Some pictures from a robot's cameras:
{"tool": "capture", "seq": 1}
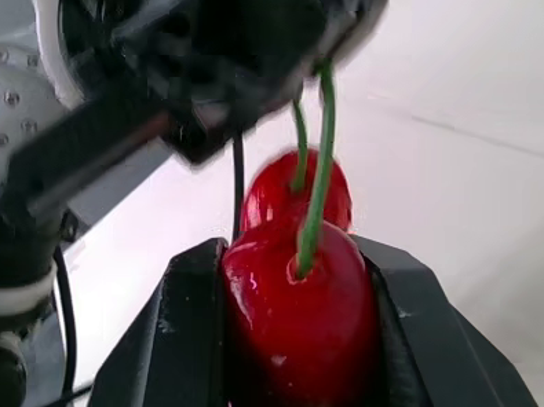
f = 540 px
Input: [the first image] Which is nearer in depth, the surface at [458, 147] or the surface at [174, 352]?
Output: the surface at [174, 352]
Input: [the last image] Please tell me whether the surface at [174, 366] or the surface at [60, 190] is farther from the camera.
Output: the surface at [60, 190]
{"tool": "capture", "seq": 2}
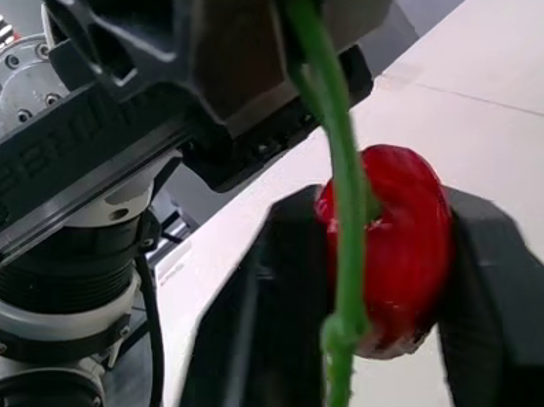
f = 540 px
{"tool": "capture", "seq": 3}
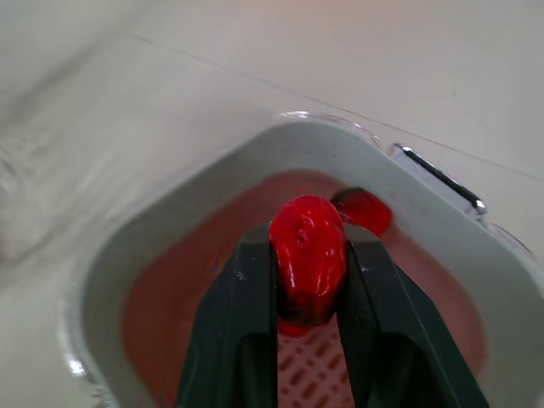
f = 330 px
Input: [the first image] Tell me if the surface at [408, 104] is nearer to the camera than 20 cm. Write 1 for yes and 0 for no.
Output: 0
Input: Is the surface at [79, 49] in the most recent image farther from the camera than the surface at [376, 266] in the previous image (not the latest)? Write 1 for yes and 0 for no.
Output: 1
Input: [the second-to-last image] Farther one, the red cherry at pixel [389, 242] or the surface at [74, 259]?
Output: the surface at [74, 259]
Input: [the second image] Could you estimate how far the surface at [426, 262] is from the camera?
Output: about 7.1 cm
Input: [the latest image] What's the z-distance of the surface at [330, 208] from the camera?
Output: about 8.4 cm
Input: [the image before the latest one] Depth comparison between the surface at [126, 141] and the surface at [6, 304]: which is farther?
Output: the surface at [6, 304]
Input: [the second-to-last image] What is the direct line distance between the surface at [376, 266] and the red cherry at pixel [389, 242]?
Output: about 0.4 cm
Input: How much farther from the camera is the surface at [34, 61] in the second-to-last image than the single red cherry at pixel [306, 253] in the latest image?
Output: 8.2 cm
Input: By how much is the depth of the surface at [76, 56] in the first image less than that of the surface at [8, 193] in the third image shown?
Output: 8.7 cm
